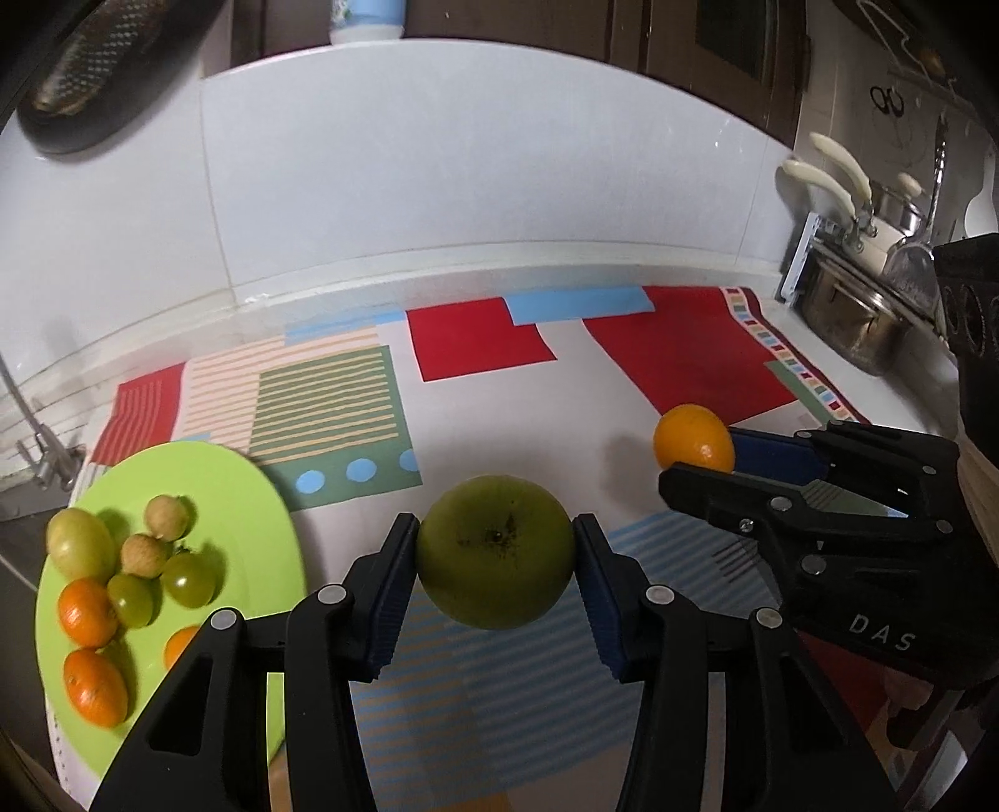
For a 30 mm opening, is the yellow-green fruit at (494, 545) narrow enough? Yes or no?
=> No
